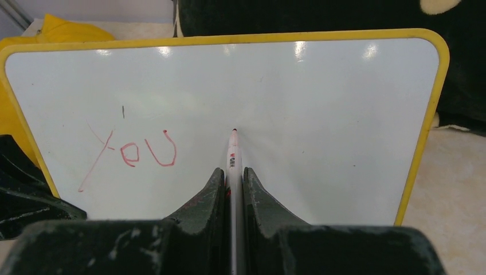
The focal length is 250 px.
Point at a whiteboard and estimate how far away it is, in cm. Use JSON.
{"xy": [324, 104], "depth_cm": 19.3}
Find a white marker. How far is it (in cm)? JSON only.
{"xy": [233, 164], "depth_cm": 14.9}
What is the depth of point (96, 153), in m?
0.234
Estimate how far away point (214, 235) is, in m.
0.075
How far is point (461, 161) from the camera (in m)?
0.365
